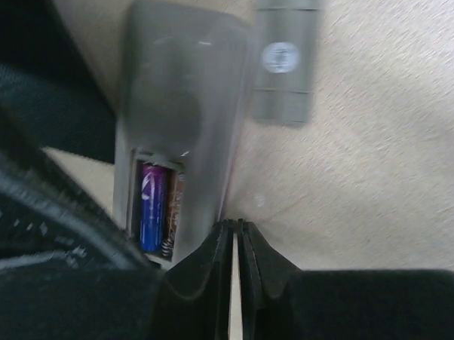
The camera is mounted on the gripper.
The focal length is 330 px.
- required lateral move for the bluish-purple battery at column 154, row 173: left
